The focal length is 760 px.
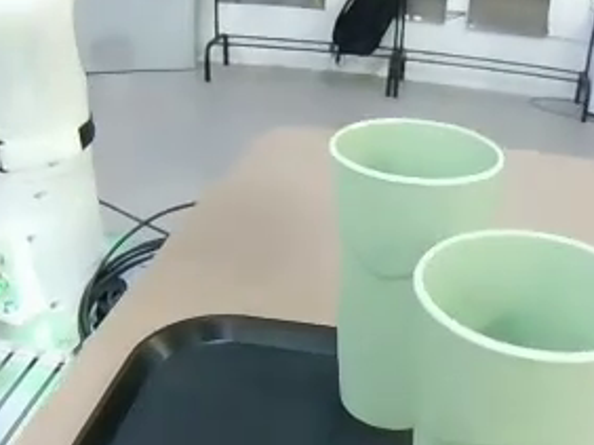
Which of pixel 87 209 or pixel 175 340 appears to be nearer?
pixel 175 340

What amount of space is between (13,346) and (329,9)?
11.601ft

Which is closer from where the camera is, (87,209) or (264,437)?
(264,437)

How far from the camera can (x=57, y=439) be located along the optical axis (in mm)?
407

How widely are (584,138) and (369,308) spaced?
332.6cm

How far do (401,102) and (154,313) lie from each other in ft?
10.966

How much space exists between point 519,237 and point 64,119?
52.9 cm

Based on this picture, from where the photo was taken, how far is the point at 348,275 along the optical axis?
383 millimetres

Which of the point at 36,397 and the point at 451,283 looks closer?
the point at 451,283

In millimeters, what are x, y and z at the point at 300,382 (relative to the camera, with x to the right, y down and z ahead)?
(1, 96, 454)

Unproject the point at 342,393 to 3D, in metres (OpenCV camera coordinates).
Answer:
(0.025, 0.098, 0.432)

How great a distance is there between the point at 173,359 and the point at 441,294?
24.2 cm

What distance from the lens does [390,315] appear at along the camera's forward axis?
377 millimetres

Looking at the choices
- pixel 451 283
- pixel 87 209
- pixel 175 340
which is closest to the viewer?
pixel 451 283

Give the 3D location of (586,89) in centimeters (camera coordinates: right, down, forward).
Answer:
(149.2, -72.4, 377.6)

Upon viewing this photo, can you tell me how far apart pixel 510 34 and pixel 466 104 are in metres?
0.484

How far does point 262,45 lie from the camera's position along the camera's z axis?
13.594 feet

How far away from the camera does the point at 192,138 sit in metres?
3.267

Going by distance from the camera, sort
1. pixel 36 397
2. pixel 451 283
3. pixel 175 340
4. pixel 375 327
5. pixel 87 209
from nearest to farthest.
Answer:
pixel 451 283
pixel 375 327
pixel 175 340
pixel 36 397
pixel 87 209

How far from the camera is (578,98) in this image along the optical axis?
3866mm

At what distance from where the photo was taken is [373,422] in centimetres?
41.7

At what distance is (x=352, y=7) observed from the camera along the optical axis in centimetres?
378.3

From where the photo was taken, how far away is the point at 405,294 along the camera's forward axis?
0.367 m
